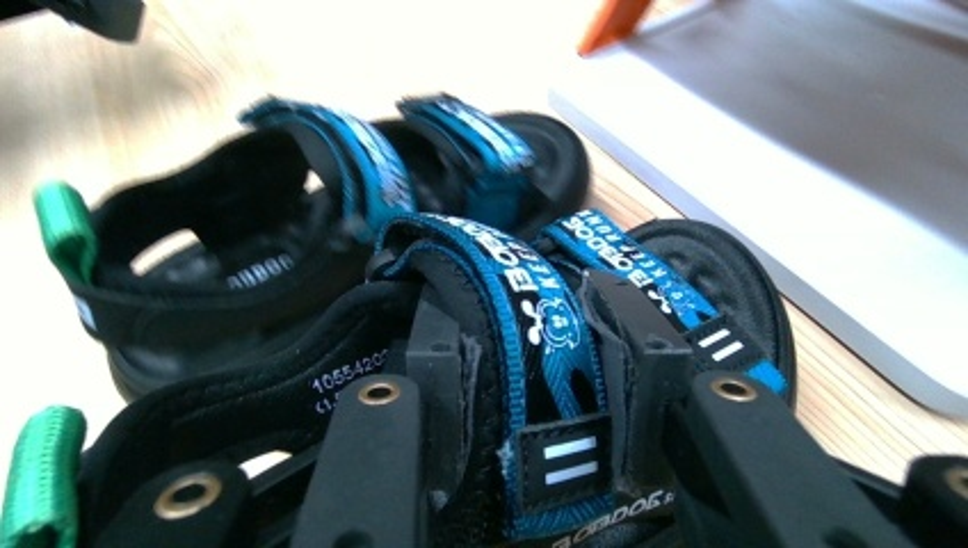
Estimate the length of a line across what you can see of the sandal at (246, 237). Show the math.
Real size ≈ 16.7 cm
Edges: (79, 304), (548, 118)
Apparent size = √((548 - 79)² + (304 - 118)²) = 505 px
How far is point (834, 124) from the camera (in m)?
0.239
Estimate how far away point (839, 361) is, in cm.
17.8
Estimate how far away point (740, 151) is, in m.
0.231
